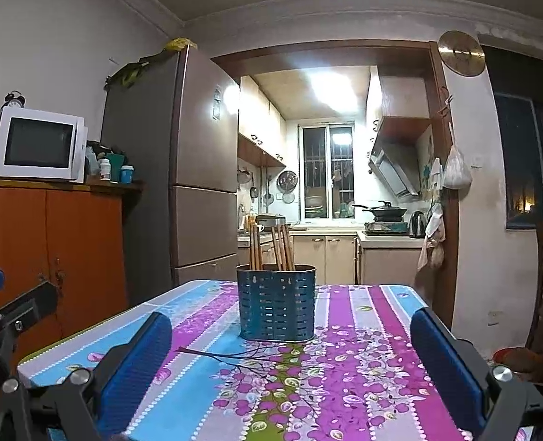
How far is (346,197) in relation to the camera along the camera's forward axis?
3.900 m

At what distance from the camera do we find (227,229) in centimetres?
157.1

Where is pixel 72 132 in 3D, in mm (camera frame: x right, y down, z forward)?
(-731, -327, 845)

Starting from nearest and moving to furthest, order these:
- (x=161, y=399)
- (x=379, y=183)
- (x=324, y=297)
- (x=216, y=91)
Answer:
1. (x=161, y=399)
2. (x=324, y=297)
3. (x=216, y=91)
4. (x=379, y=183)

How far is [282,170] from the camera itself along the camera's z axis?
394.6 centimetres

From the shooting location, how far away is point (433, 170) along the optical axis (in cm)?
162.9

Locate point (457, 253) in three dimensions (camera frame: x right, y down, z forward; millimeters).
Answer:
(1085, 185, 1446)

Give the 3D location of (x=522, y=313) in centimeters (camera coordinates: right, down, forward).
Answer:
(165.6, 59.9, 131.1)

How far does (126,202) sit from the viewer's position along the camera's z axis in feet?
4.239

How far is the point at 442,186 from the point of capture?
4.815 ft

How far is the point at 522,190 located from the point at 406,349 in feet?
5.719

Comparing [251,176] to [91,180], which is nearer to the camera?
[91,180]

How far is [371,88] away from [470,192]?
1496mm

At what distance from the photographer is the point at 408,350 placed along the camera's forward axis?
438 millimetres

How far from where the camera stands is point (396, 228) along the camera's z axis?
2.314m

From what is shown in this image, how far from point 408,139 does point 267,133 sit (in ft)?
4.862

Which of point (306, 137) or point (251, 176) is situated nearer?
point (251, 176)

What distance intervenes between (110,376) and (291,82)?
3.062 metres

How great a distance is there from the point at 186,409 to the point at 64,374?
233 millimetres

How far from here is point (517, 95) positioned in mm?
1364

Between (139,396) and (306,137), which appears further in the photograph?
(306,137)

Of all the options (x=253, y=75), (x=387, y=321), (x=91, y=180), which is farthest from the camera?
(x=253, y=75)

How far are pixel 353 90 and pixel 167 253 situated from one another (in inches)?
103.77
